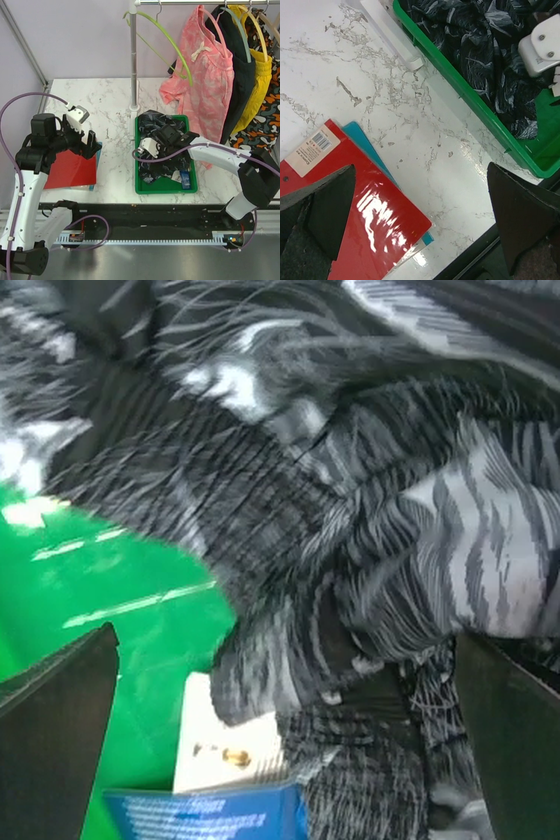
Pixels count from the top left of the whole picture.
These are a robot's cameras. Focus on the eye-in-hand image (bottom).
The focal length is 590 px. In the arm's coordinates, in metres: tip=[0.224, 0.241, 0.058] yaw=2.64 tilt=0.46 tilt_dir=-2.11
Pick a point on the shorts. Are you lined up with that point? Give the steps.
Shorts: pixel (416, 500)
Going straight down, the gripper lands at: (284, 643)
Offset right in the picture ≈ 0.027 m
Offset up in the picture ≈ 0.043 m
Picture right, in the arm's axes = (cos(yaw), sin(yaw)) = (cos(2.64), sin(2.64)) = (-0.877, 0.481)
Picture up, in the arm's axes = (-sin(yaw), cos(yaw)) = (-0.481, -0.877)
Move = offset right · picture right + offset up · picture up = 0.027 · (-0.877, 0.481) + 0.043 · (-0.481, -0.877) = (-0.044, -0.025) m
Goal = tip + move = (0.224, 0.241) + (-0.044, -0.025) = (0.180, 0.216) m
Distance to move = √((-0.044)² + (-0.025)²) = 0.051 m
Lined up (within 0.02 m)? 0.051 ≥ 0.02, so no
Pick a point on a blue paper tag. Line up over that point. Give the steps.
Blue paper tag: pixel (208, 834)
Going straight down, the gripper lands at: (284, 643)
Offset right in the picture ≈ -0.027 m
Offset up in the picture ≈ -0.091 m
Picture right, in the arm's axes = (cos(yaw), sin(yaw)) = (cos(2.64), sin(2.64)) = (-0.877, 0.481)
Picture up, in the arm's axes = (-sin(yaw), cos(yaw)) = (-0.481, -0.877)
Move = offset right · picture right + offset up · picture up = -0.027 · (-0.877, 0.481) + (-0.091) · (-0.481, -0.877) = (0.067, 0.067) m
Goal = tip + move = (0.224, 0.241) + (0.067, 0.067) = (0.291, 0.308) m
Distance to move = √(0.067² + 0.067²) = 0.095 m
Lined up to begin with (within 0.02 m)? 0.095 ≥ 0.02, so no
